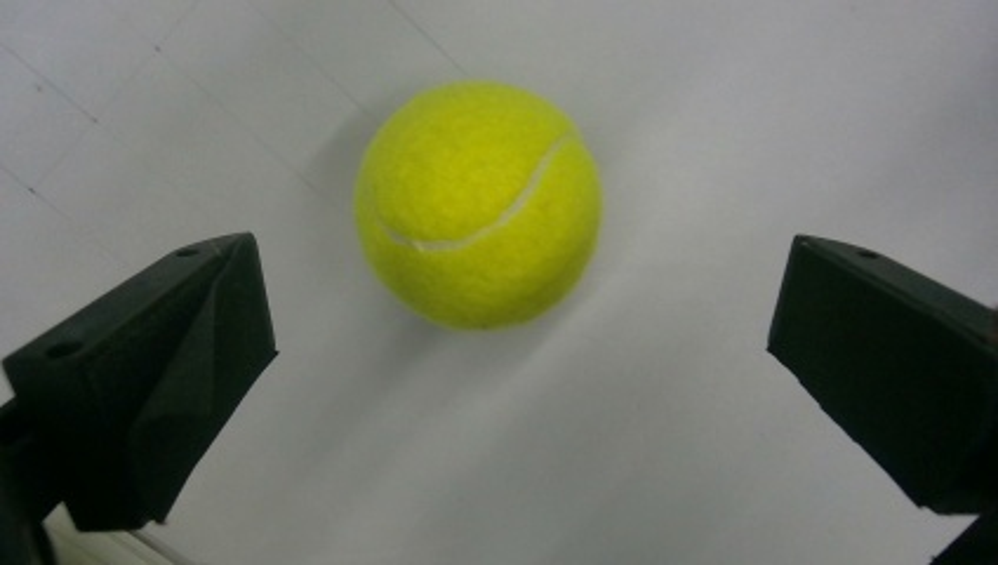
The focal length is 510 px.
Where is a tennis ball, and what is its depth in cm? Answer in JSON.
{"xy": [476, 194], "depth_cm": 11.1}
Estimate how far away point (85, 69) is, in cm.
15.6
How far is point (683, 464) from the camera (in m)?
0.198
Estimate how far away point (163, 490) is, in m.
0.062
